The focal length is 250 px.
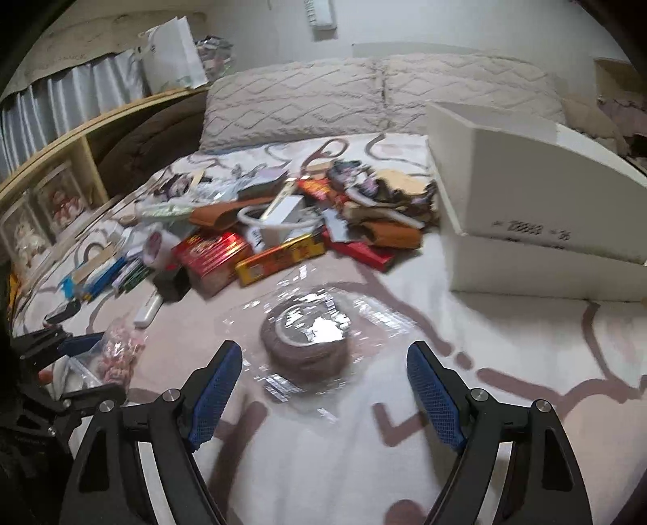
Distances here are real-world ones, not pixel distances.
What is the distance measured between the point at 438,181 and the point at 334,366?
19.1 cm

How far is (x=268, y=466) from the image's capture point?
0.089 metres

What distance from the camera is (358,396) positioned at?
0.375ft

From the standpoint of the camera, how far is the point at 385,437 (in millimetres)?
94

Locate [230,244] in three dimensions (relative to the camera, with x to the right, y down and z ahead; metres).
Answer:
(-0.085, -0.031, 0.212)

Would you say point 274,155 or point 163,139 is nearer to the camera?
point 274,155

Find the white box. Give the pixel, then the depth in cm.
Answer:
[538,225], 11.2 cm

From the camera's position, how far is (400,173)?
287 millimetres

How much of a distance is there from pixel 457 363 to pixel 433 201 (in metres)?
0.161

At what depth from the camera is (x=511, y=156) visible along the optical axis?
0.095 m

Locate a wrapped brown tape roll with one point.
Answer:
[305, 339]

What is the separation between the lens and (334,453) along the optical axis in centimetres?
9.2

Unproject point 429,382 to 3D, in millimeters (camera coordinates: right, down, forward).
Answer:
(41, 41, 86)

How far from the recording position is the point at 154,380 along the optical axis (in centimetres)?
13.2

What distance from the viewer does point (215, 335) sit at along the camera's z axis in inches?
6.29

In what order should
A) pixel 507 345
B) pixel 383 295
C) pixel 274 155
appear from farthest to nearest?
1. pixel 274 155
2. pixel 383 295
3. pixel 507 345

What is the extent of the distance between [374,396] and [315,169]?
30.9cm

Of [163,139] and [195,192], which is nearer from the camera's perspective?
[195,192]

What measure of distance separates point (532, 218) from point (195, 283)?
0.862 feet
